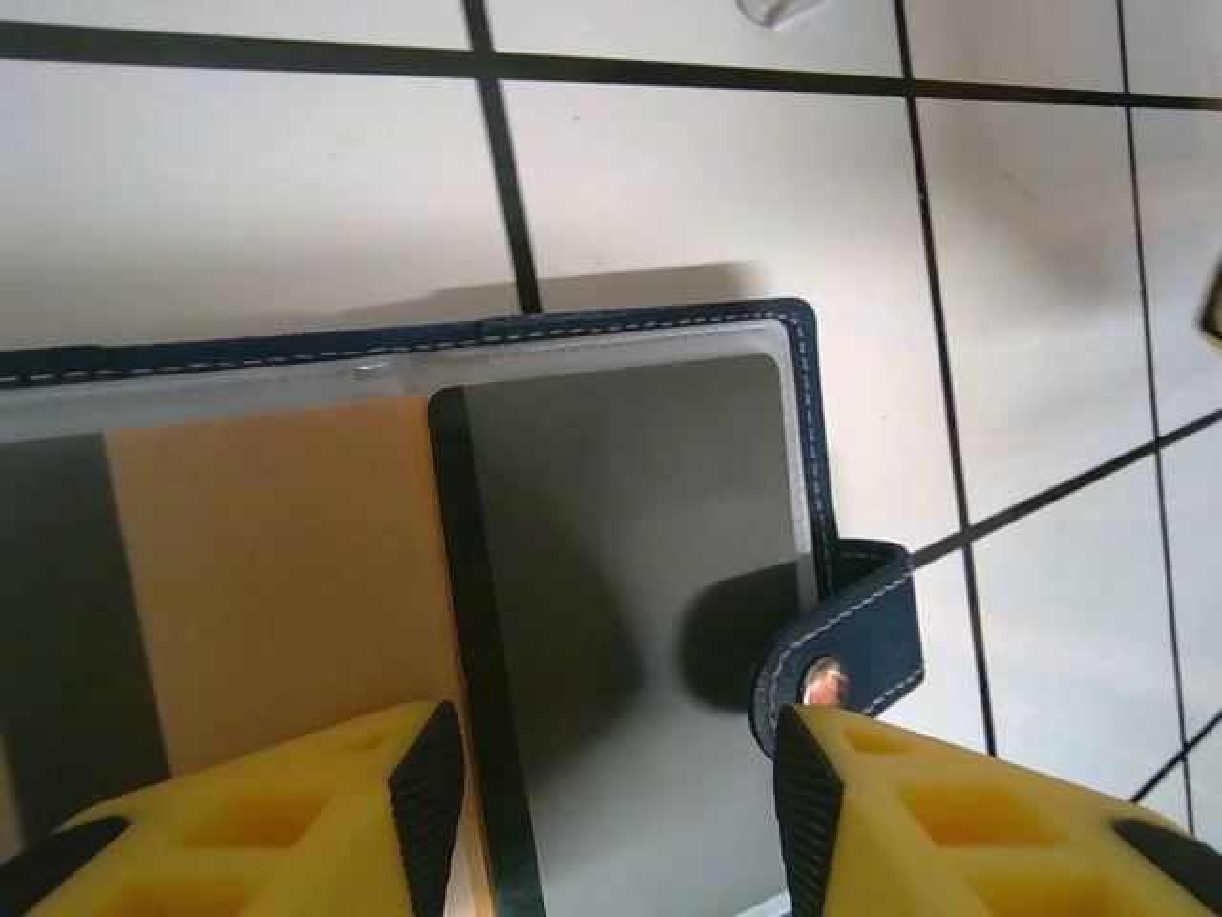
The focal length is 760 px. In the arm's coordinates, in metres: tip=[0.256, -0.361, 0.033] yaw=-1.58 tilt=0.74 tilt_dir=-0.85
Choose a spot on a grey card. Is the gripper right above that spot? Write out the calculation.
Grey card: pixel (631, 554)
Going straight down, the gripper lands at: (579, 717)
Error right in the picture ≈ 0.008 m
Error up in the picture ≈ 0.021 m
Picture right, in the arm's axes = (cos(yaw), sin(yaw)) = (cos(-1.58), sin(-1.58)) = (-0.009, -1.000)
Picture up, in the arm's axes = (-sin(yaw), cos(yaw)) = (1.000, -0.009)
Move = error right × picture right + error up × picture up = 0.008 × (-0.009, -1.000) + 0.021 × (1.000, -0.009) = (0.021, -0.008) m
Goal = tip + move = (0.256, -0.361) + (0.021, -0.008) = (0.277, -0.369) m
Distance to move = √(0.021² + (-0.008)²) = 0.022 m
Lined up (within 0.02 m)? 0.022 ≥ 0.02, so no
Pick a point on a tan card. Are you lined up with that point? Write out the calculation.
Tan card: pixel (268, 574)
Going straight down, the gripper lands at: (579, 717)
Error right in the picture ≈ -0.038 m
Error up in the picture ≈ 0.022 m
Picture right, in the arm's axes = (cos(yaw), sin(yaw)) = (cos(-1.58), sin(-1.58)) = (-0.009, -1.000)
Picture up, in the arm's axes = (-sin(yaw), cos(yaw)) = (1.000, -0.009)
Move = error right × picture right + error up × picture up = -0.038 × (-0.009, -1.000) + 0.022 × (1.000, -0.009) = (0.022, 0.038) m
Goal = tip + move = (0.256, -0.361) + (0.022, 0.038) = (0.278, -0.323) m
Distance to move = √(0.022² + 0.038²) = 0.044 m
Lined up (within 0.02 m)? 0.044 ≥ 0.02, so no
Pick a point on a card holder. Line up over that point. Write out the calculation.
Card holder: pixel (812, 440)
Going straight down, the gripper lands at: (579, 717)
Error right in the picture ≈ 0.042 m
Error up in the picture ≈ 0.038 m
Picture right, in the arm's axes = (cos(yaw), sin(yaw)) = (cos(-1.58), sin(-1.58)) = (-0.009, -1.000)
Picture up, in the arm's axes = (-sin(yaw), cos(yaw)) = (1.000, -0.009)
Move = error right × picture right + error up × picture up = 0.042 × (-0.009, -1.000) + 0.038 × (1.000, -0.009) = (0.038, -0.042) m
Goal = tip + move = (0.256, -0.361) + (0.038, -0.042) = (0.294, -0.403) m
Distance to move = √(0.038² + (-0.042)²) = 0.057 m
Lined up before the move (within 0.02 m)? 0.057 ≥ 0.02, so no
